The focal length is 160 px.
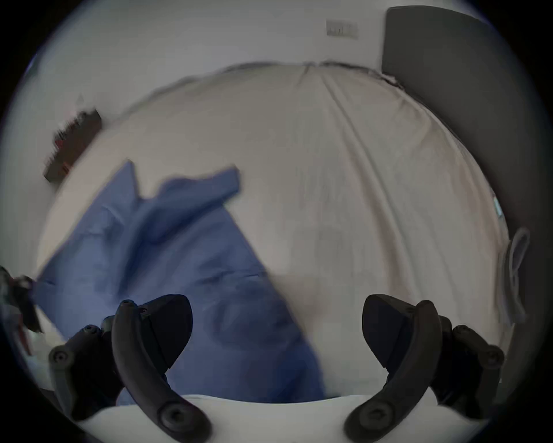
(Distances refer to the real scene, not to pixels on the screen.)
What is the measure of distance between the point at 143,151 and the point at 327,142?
1.021ft

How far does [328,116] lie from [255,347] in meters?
0.28

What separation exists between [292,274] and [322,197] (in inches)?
2.82

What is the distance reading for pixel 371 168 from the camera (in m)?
0.15

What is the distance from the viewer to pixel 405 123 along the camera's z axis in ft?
0.65

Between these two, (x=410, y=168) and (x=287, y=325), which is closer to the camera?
(x=287, y=325)

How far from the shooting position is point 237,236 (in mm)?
128

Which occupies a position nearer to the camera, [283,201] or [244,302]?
[244,302]

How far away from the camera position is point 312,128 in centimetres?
19.1

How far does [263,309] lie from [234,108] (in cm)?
30.6

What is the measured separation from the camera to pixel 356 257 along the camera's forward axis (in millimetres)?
113

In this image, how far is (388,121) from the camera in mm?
199

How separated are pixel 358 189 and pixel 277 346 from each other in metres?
0.15

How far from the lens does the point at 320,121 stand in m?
0.20

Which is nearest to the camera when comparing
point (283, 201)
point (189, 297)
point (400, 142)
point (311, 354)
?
point (311, 354)

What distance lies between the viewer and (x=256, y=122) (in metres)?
0.21

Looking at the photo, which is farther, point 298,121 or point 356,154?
point 298,121

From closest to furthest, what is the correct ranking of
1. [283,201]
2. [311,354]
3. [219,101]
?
[311,354], [283,201], [219,101]

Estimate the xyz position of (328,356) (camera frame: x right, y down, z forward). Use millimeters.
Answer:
(35, 91, 83)

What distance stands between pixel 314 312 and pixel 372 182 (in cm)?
13.1

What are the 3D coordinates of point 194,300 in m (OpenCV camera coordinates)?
(-0.062, 0.060, 0.105)

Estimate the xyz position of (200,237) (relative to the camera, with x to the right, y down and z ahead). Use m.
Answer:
(-0.065, 0.013, 0.129)

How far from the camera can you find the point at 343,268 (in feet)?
0.36
